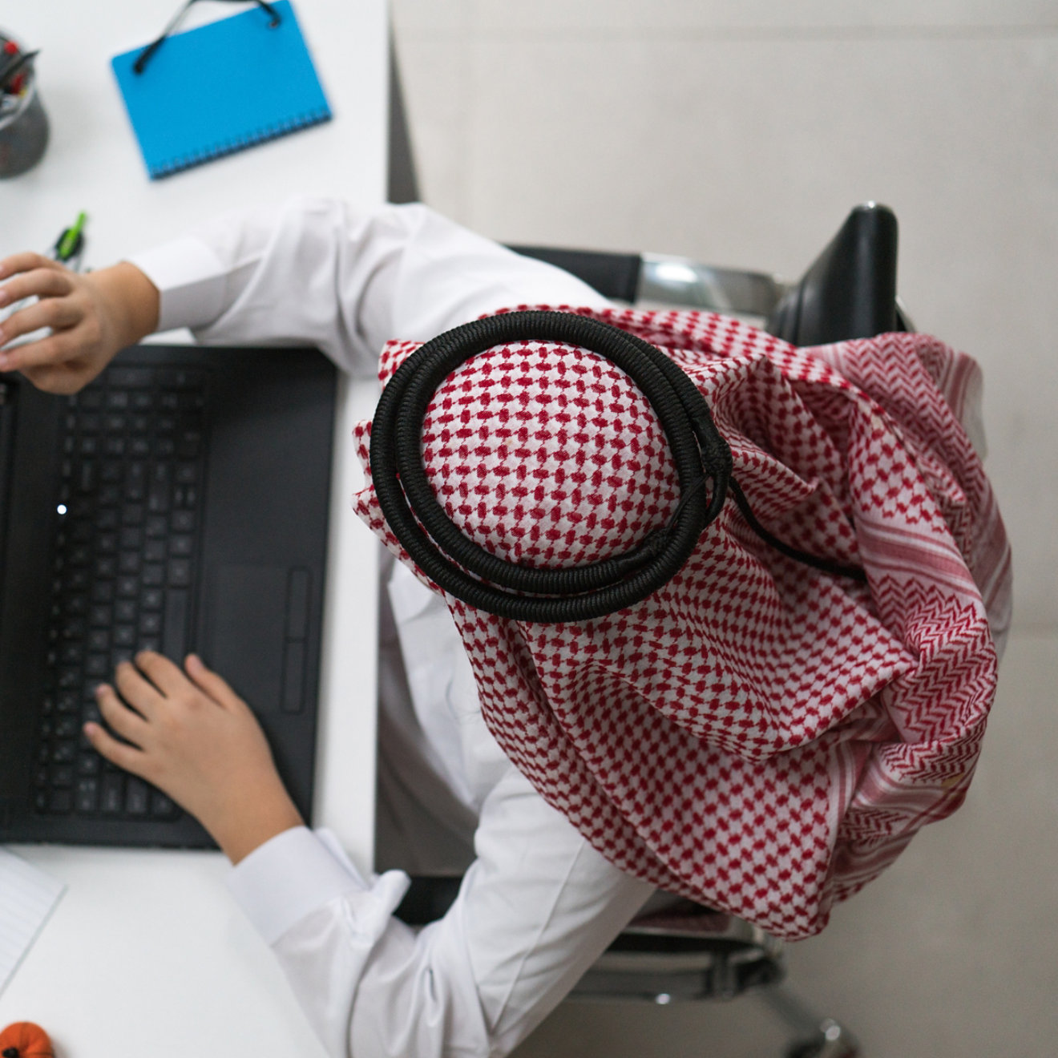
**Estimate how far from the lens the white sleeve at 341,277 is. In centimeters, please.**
115.3

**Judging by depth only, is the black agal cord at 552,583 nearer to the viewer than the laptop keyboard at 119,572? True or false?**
True

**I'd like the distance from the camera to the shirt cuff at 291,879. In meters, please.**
1.017

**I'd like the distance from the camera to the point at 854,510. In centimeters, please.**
89.7

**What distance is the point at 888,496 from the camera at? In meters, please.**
0.882

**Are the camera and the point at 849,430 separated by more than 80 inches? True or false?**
False

